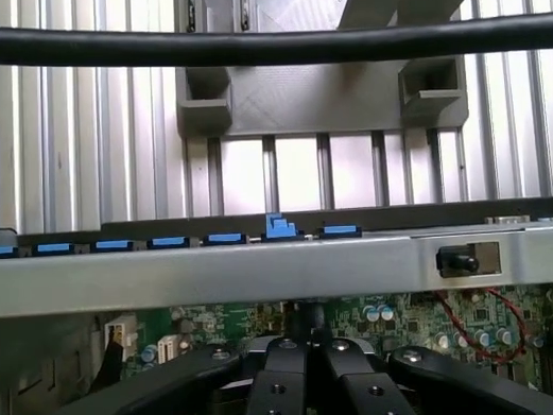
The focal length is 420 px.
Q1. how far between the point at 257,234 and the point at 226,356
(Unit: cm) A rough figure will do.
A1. ~17 centimetres.

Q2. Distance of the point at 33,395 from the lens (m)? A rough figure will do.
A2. ~0.19 metres.

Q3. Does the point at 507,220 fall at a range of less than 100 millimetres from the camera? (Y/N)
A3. N.

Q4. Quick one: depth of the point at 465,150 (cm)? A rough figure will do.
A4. ~30 centimetres.

